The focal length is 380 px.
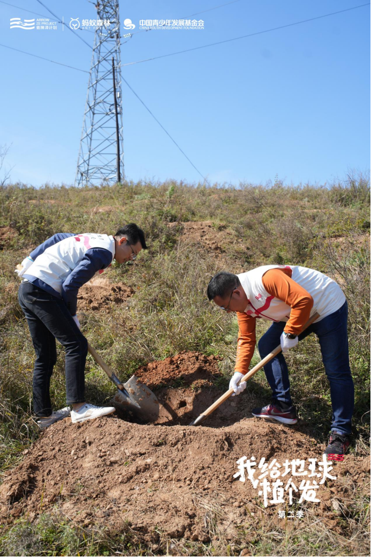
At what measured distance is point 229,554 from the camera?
2270mm

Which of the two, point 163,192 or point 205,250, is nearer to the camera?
point 205,250

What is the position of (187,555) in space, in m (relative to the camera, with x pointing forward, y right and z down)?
(2.28, 0.01, 1.64)

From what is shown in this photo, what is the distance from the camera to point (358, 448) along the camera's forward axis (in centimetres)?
311

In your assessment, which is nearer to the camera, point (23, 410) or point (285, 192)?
point (23, 410)

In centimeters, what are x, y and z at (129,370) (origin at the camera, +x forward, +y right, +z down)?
(443, -64, 106)

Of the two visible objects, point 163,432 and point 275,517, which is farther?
point 163,432

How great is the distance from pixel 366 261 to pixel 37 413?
172 inches

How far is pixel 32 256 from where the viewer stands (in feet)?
11.6

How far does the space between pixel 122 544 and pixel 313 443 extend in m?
1.81

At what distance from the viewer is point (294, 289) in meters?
2.83

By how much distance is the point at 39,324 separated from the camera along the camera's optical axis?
334 cm

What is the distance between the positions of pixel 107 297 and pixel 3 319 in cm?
142

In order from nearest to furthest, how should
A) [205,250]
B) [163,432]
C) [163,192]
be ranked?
[163,432]
[205,250]
[163,192]

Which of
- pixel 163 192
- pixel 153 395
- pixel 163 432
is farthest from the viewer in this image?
pixel 163 192

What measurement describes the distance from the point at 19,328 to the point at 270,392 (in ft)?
10.3

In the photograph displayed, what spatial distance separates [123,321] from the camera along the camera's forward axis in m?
5.01

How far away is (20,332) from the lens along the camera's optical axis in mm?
4777

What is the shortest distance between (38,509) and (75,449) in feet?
1.74

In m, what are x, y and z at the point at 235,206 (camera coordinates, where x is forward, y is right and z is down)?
(8.86, 1.16, -1.65)

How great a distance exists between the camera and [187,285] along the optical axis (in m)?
5.54

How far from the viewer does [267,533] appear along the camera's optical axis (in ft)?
7.79

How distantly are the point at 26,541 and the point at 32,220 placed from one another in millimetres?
6158
